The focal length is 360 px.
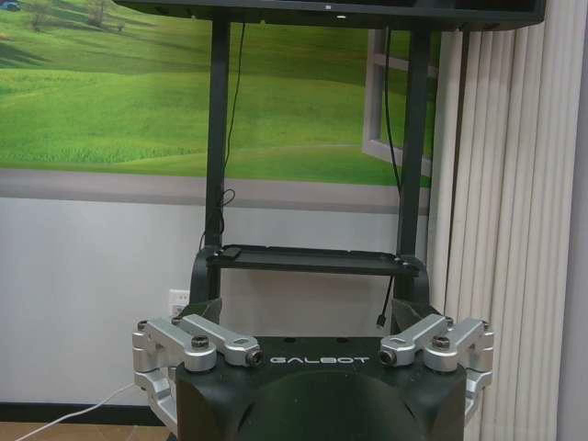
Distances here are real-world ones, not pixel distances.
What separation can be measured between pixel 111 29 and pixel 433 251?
3.616ft

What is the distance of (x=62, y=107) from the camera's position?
1.034 m

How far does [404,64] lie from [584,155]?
54.5 centimetres

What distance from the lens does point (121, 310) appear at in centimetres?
108.8

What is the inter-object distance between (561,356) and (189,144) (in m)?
1.220

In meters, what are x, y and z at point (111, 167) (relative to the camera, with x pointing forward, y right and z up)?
(1.052, -0.522, 0.165)

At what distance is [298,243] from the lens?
1.090 m

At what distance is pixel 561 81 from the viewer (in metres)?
0.932

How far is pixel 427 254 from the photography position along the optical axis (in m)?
1.019

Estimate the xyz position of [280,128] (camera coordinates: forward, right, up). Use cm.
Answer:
(105.9, -2.5, 28.2)

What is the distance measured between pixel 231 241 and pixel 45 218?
0.555 m

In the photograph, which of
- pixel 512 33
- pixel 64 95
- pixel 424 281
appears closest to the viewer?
pixel 424 281

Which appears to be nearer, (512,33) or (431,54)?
(512,33)

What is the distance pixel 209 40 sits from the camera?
103.2 cm

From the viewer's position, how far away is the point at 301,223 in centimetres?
108.5

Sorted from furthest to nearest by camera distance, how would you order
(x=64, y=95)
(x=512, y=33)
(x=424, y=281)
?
(x=64, y=95), (x=512, y=33), (x=424, y=281)

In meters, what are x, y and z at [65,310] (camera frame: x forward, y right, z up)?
(1.084, -0.679, -0.265)

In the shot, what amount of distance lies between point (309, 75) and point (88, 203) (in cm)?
75.2

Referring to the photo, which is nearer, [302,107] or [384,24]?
[384,24]

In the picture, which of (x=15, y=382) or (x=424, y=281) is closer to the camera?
(x=424, y=281)

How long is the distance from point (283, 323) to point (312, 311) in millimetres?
98

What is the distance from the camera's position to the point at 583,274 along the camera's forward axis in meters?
0.946

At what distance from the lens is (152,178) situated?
1.058 m
